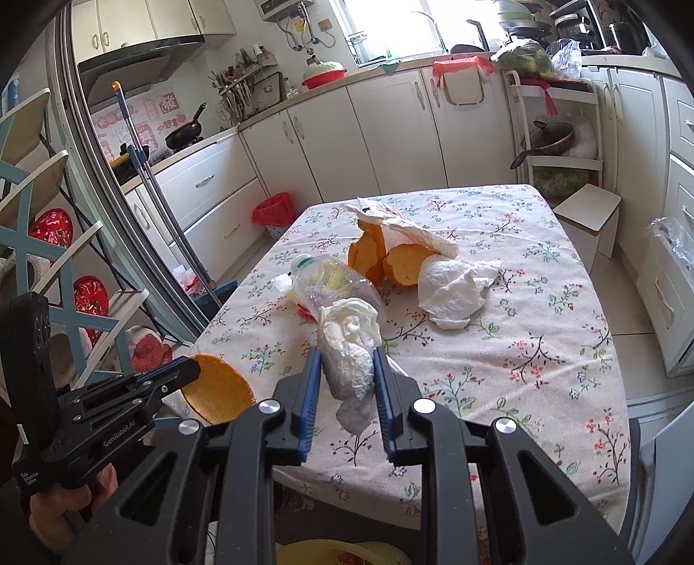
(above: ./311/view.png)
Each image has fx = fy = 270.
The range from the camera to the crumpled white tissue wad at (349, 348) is 12 cm.
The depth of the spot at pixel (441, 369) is 21 cm.
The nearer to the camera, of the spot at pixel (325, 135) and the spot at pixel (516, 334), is the spot at pixel (516, 334).
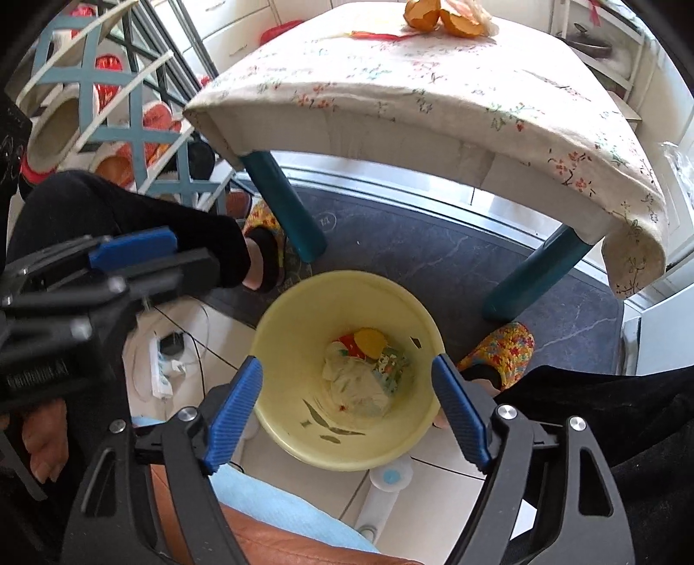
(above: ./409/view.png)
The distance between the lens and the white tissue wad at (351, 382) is 46 cm.
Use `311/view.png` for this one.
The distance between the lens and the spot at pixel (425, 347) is 23 cm.
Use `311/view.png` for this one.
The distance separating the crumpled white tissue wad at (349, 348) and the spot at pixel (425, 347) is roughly 13 cm.
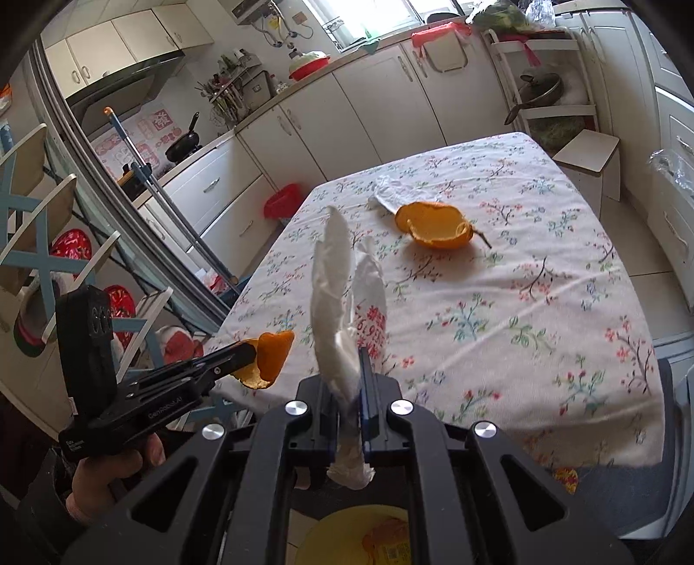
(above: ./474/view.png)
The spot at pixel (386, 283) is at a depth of 27 cm.
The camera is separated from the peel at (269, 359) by 19 cm.
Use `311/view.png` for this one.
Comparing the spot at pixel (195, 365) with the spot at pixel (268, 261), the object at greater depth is the spot at pixel (268, 261).
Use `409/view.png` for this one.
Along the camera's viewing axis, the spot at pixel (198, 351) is 58 cm out.
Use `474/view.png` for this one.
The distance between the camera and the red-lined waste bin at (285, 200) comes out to 144 cm.
